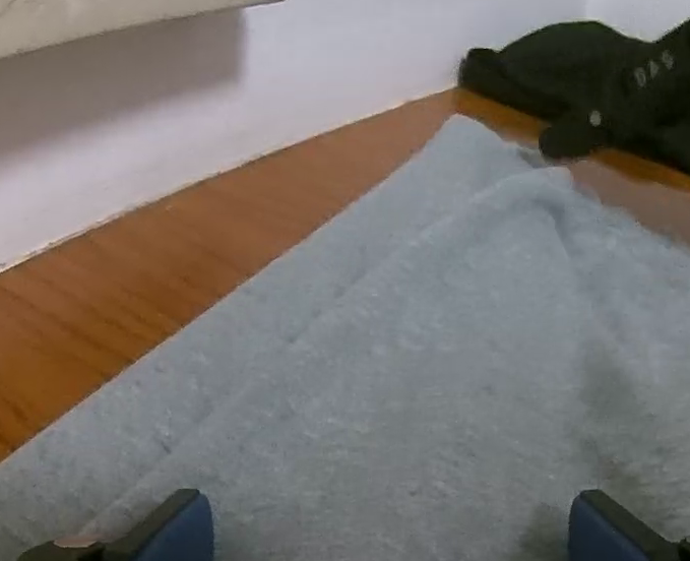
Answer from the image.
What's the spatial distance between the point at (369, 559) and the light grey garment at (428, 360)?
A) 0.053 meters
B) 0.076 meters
B
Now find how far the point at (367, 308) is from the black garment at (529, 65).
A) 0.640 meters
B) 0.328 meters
B
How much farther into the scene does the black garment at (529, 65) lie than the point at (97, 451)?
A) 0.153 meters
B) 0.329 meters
B
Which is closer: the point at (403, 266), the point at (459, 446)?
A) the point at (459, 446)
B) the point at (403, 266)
A
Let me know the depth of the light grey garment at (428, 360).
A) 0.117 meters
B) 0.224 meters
B
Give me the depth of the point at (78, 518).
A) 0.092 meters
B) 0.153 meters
B
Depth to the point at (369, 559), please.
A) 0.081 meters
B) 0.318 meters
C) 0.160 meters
C
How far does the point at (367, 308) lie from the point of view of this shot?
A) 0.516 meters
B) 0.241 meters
B
